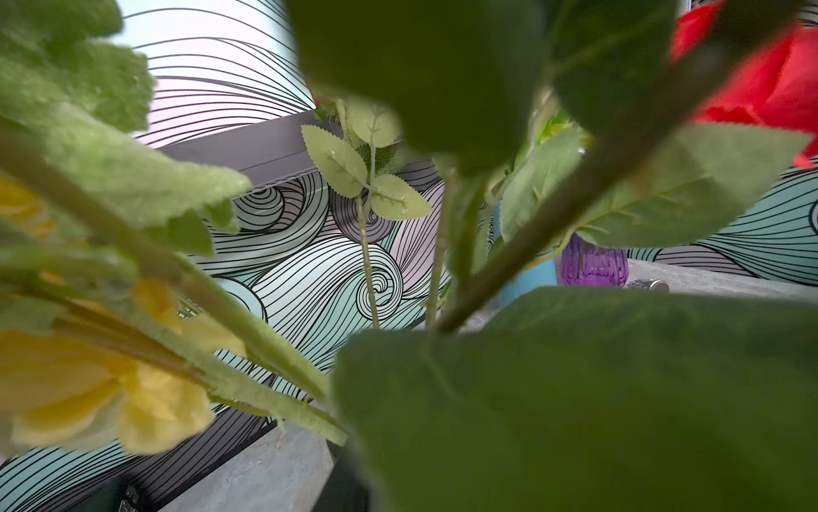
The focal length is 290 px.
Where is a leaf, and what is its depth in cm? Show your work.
Pixel: (339, 164)
Opposite edges: (318, 170), (349, 145)
Span in the image = √((349 − 318)² + (170 − 145)²) = 40 px
True span ≈ 2.6 cm
Distance = focal length × true span ÷ span in the image = 290 × 2.6 ÷ 40 = 18.9 cm
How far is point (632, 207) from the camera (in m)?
0.117
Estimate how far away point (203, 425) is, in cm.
8.9
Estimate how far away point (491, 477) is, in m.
0.052
